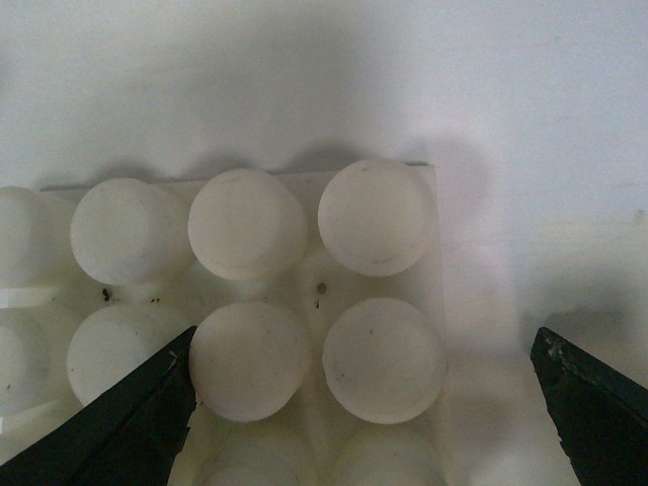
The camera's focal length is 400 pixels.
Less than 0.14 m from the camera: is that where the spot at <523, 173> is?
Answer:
Yes
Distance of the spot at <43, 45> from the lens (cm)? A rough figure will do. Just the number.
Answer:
14
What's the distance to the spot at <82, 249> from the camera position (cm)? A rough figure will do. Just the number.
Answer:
10
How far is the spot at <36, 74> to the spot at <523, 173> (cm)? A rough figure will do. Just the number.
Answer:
16
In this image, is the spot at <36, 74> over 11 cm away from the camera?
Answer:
Yes
